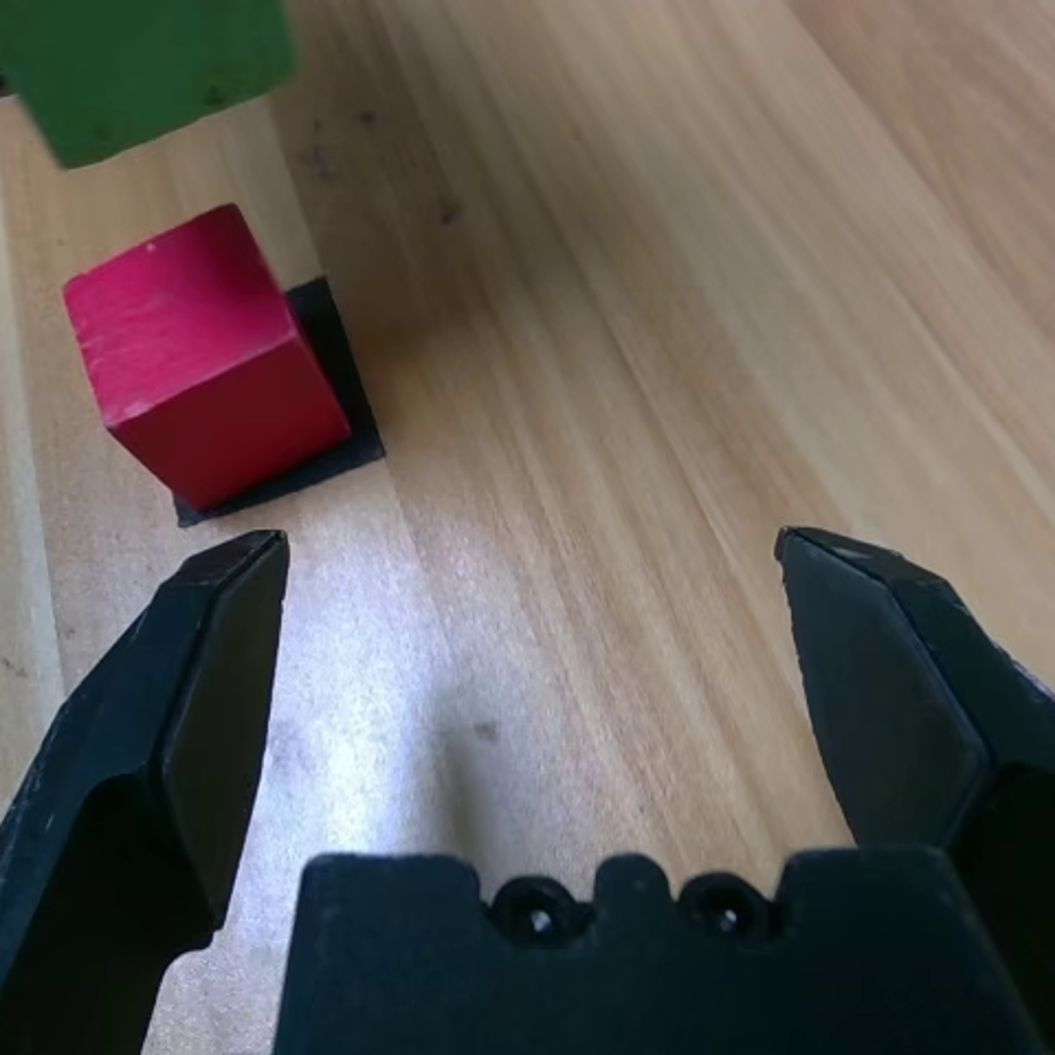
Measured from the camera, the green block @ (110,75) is 12cm away.
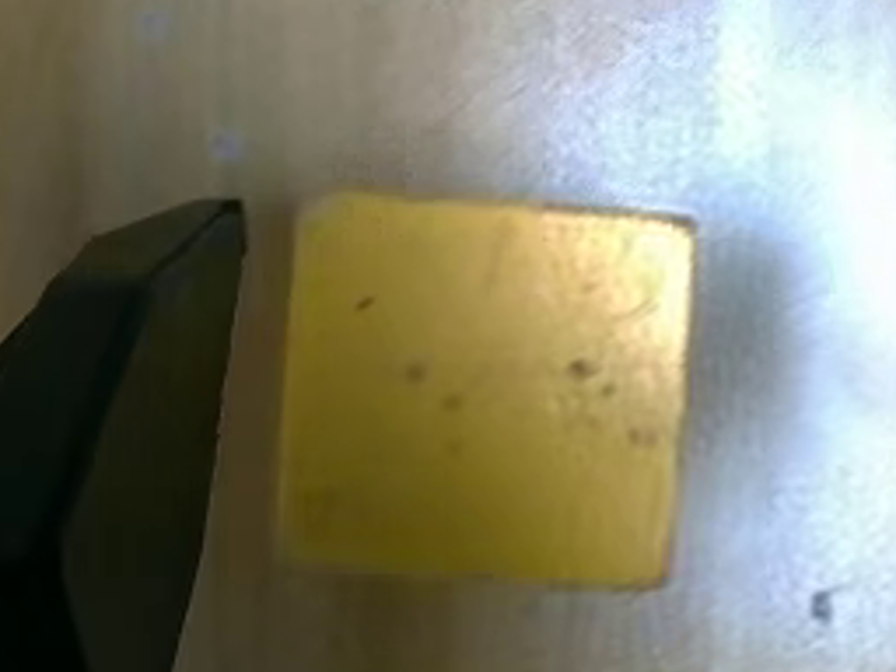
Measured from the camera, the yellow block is 12cm away.
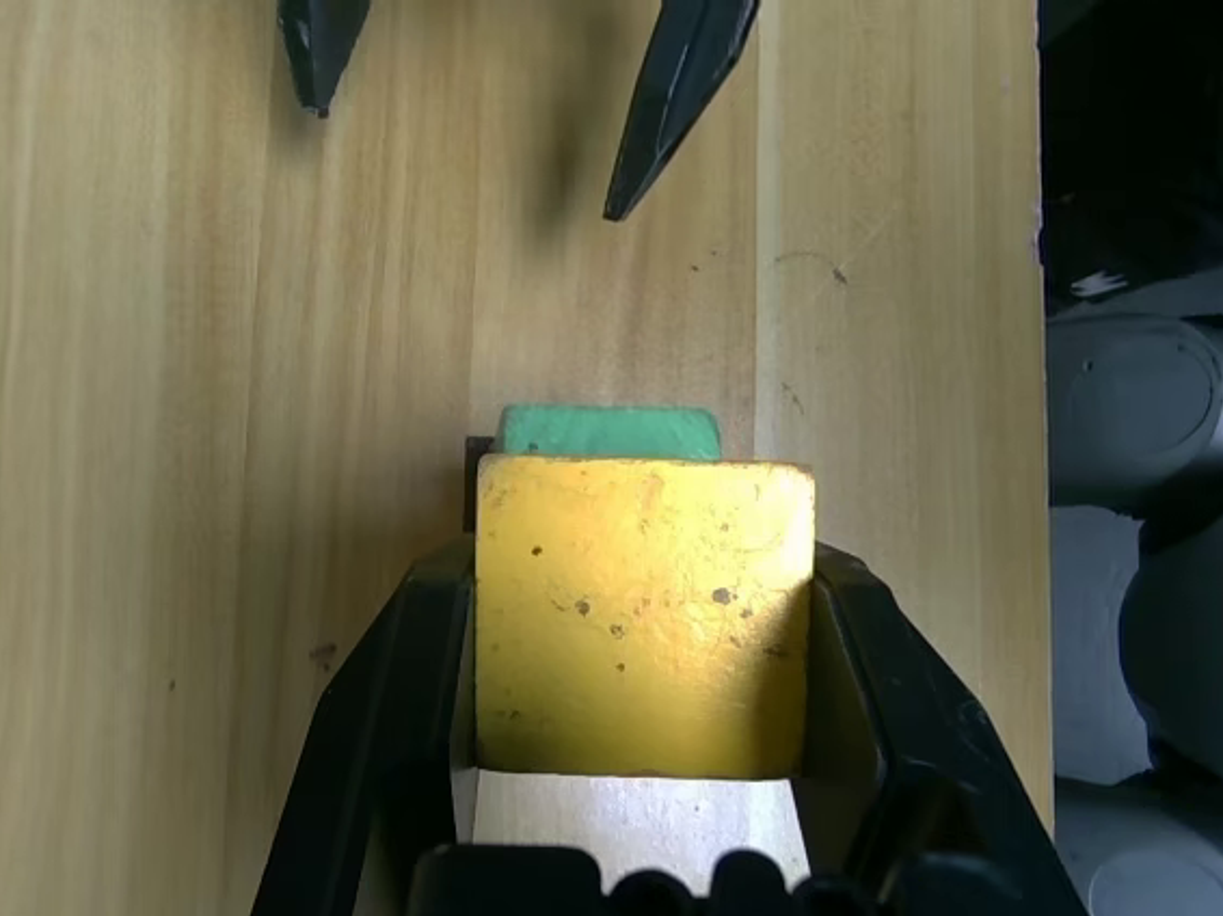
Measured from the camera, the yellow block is 10cm away.
